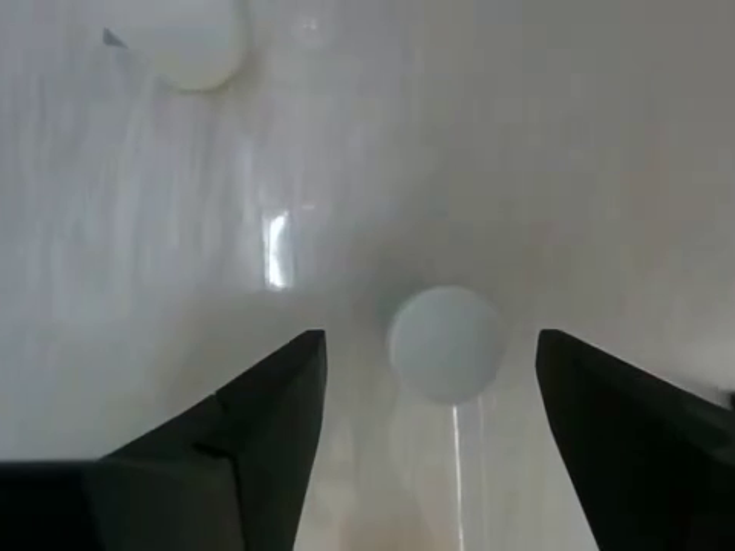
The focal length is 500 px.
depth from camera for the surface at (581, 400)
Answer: 0.085 meters.
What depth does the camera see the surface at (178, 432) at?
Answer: 0.065 meters.
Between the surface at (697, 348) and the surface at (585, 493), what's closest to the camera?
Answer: The surface at (585, 493).
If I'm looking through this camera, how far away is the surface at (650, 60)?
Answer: 0.170 meters.
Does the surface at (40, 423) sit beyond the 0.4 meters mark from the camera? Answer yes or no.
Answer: No.
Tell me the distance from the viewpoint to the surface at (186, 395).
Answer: 0.166 meters.
